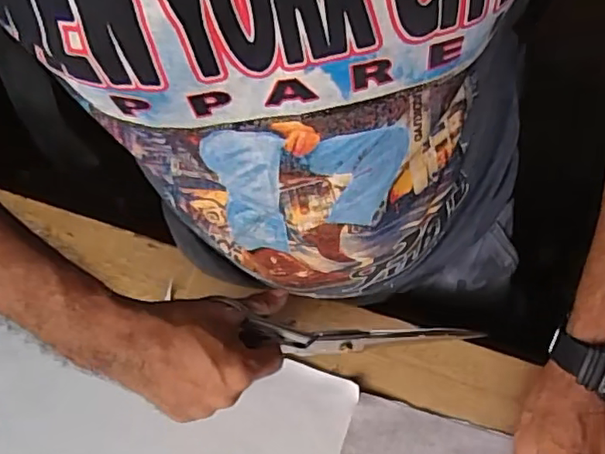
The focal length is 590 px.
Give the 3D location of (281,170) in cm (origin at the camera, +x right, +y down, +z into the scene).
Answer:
(-0.9, -3.0, 33.8)

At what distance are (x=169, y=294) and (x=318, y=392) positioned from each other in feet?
0.577

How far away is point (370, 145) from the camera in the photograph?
327mm

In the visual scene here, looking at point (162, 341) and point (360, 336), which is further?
point (360, 336)

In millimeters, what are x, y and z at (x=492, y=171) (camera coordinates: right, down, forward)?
(166, -47, 500)

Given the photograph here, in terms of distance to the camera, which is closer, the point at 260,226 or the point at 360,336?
the point at 260,226

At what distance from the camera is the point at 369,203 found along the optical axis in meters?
0.362

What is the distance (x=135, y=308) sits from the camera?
41.5 cm

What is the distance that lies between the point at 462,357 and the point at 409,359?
4.9 centimetres

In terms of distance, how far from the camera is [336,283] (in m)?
0.457

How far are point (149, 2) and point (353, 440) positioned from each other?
0.371 metres

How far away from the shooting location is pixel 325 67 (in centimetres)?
28.4

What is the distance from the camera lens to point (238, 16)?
0.854ft

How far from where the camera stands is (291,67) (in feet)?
0.928

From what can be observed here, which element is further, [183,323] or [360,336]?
[360,336]

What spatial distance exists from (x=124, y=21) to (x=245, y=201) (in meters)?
0.136

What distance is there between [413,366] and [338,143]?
269 mm

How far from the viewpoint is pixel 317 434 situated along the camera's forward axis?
49.5cm

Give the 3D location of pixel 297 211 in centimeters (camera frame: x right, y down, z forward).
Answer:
(-0.1, -0.8, 36.3)

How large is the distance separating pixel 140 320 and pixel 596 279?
31.6cm

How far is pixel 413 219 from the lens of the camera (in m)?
0.408
